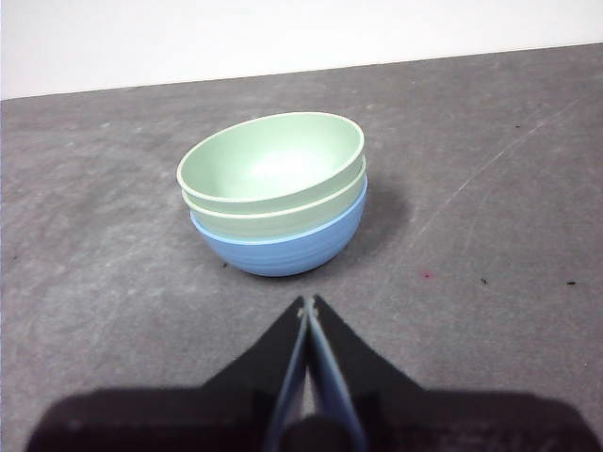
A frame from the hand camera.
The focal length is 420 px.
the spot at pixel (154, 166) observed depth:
52.7 cm
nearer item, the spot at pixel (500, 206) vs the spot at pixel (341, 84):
The spot at pixel (500, 206)
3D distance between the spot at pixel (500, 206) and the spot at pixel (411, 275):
11.1 cm
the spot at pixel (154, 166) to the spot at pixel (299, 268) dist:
31.2 cm
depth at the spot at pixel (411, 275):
30.6 cm
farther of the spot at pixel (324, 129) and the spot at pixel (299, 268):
The spot at pixel (324, 129)
